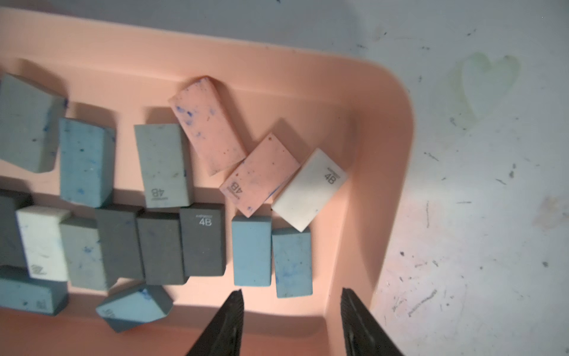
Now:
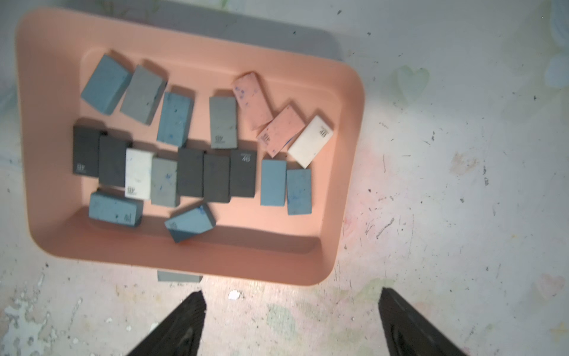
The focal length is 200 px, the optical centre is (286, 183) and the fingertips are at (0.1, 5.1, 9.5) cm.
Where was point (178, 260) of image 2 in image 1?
out of view
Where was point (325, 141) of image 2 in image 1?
[333, 190]
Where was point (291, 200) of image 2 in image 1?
[281, 279]
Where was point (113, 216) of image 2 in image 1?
[21, 303]
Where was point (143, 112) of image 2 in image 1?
[31, 154]
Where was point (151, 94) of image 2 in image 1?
[37, 124]
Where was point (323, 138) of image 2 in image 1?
[331, 185]
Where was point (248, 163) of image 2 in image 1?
[209, 227]
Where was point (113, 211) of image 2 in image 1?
[18, 297]
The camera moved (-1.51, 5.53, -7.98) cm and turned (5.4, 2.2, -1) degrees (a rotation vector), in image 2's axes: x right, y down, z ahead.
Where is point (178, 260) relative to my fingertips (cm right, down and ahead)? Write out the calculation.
Same point in image 1: out of view, so can't triangulate
Depth: about 19.4 cm
Right of the camera: about -10.5 cm
Down from the camera: about 7.0 cm
From the fingertips = (right, down, depth) - fingertips = (-10.5, 7.0, 19.4) - (0.1, 5.1, 9.5) = (-10.6, 1.9, 9.9) cm
Between the fingers? no
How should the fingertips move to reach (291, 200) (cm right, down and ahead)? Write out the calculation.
Same point in image 1: (281, 279)
Lens distortion: small
Corrected for the turn = (281, 279) rotated by (-5.4, -2.2, 1) degrees = (271, 303)
Disparity in y = 303 - 200 = 103 px
Pixels from centre = 303 - 183 = 120 px
Depth = (focal length * move down - pixels from centre * move ahead) / disparity = (200 * 5.53 - 120 * (-7.98)) / 103 = (1106 - (-957.6)) / 103 = 2063.6 / 103 = 20.0 cm
Right of the camera = (x - centre x) * depth / focal length = (291 - 286) * 20.0 / 200 = 0.5 cm
Down from the camera = (y - centre y) * depth / focal length = (200 - 183) * 20.0 / 200 = 1.7 cm
From the fingertips = (right, down, depth) - fingertips = (0.5, 1.7, 20.0) - (0.1, 5.1, 9.5) = (0.4, -3.4, 10.5) cm
Between the fingers? no
